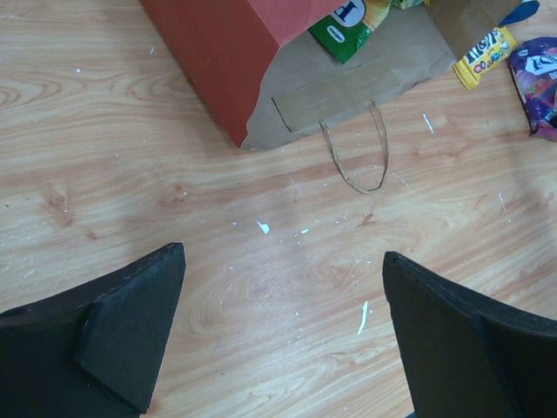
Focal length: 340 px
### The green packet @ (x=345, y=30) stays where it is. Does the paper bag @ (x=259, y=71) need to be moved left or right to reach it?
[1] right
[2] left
[1] right

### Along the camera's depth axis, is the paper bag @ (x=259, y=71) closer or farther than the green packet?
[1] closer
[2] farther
[1] closer

